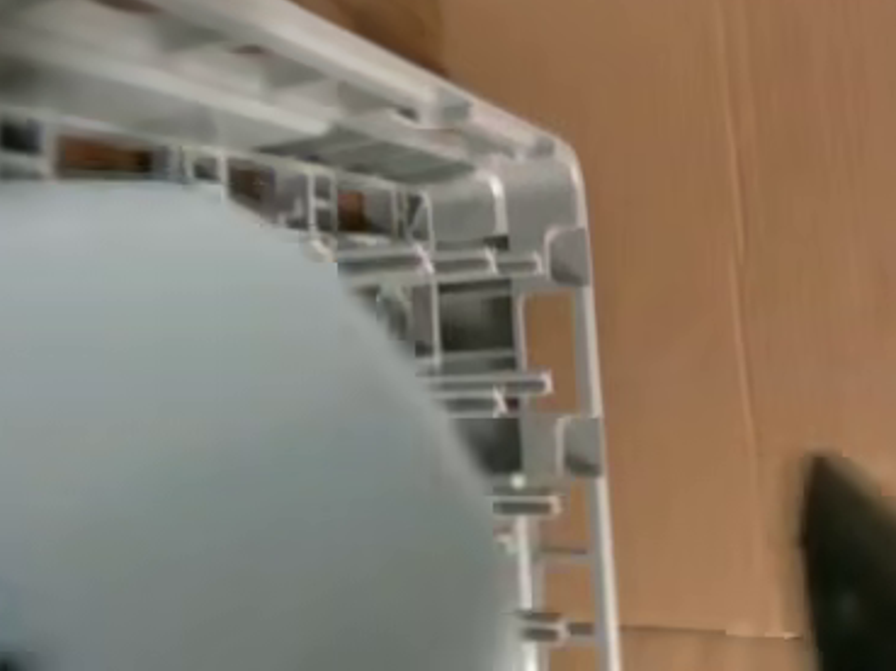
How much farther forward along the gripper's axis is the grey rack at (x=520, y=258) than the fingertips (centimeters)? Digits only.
29.1
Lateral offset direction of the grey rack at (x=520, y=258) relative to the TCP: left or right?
left
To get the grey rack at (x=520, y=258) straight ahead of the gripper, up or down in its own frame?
down
